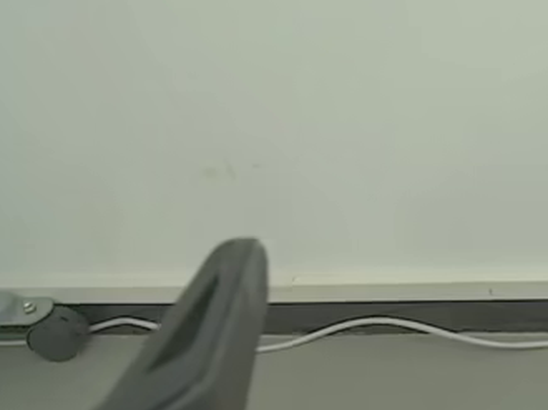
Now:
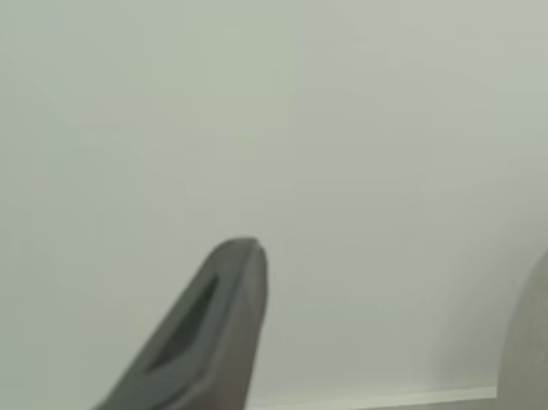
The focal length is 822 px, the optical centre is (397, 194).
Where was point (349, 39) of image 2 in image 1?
out of view
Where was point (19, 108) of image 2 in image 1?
out of view
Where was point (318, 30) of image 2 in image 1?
out of view
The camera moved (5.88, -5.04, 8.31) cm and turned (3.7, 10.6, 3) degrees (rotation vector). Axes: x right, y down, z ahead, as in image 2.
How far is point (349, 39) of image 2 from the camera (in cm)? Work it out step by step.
Same point in image 1: out of view, so can't triangulate
Estimated depth ≈ 50.0 cm
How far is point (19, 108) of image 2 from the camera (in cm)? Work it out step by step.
Same point in image 1: out of view, so can't triangulate
Estimated depth ≈ 51.9 cm
